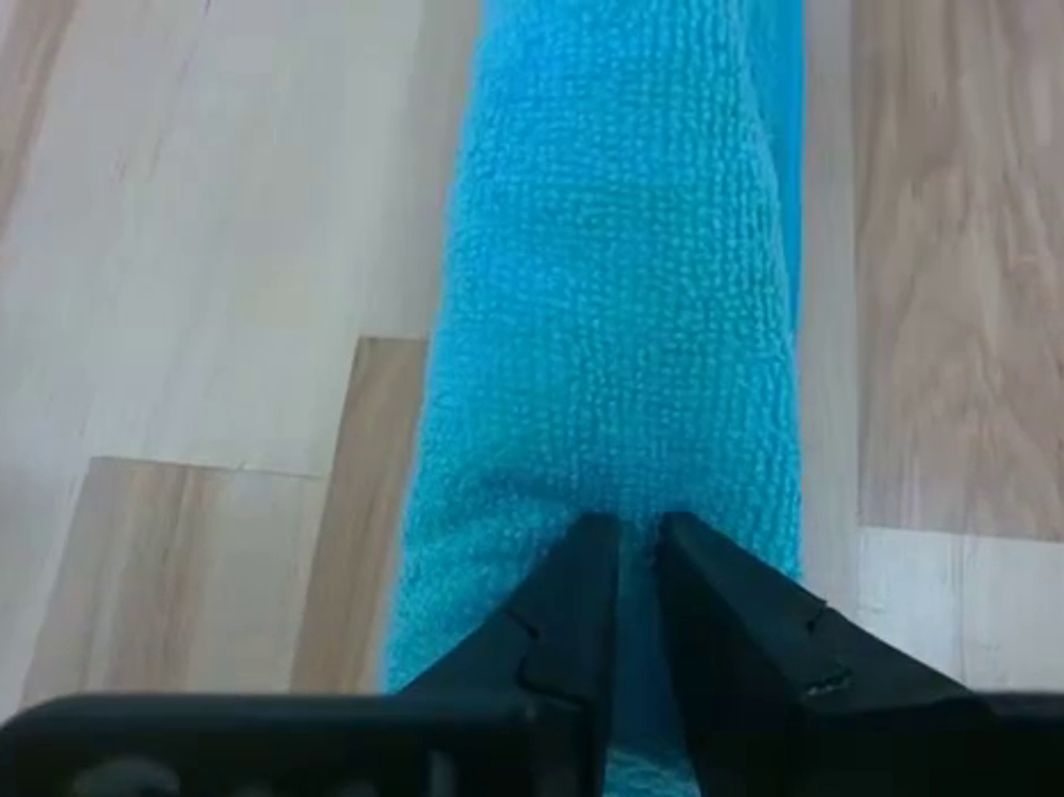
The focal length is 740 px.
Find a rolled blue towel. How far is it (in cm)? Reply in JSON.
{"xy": [619, 298], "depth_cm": 11.7}
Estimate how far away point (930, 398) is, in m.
0.13
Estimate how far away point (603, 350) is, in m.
0.12
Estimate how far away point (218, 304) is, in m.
0.14
